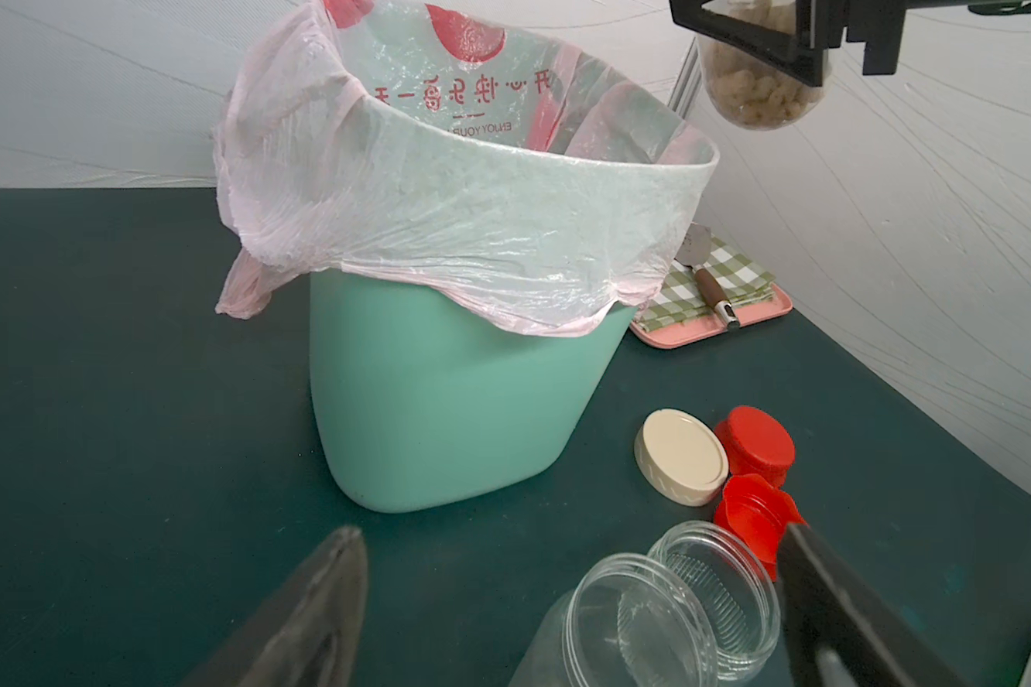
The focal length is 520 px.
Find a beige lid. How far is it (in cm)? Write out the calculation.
Pixel: (679, 450)
Edges: (640, 430), (721, 484)
Span in pixels = √((721 - 640)² + (484 - 430)²) = 97 px
Real span ≈ 7.7 cm
Distance from the camera = focal length × real span / span in pixels = 520 × 7.7 / 97 = 41.3 cm
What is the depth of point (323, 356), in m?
0.308
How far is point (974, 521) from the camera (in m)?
0.519
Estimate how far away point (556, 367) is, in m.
0.304
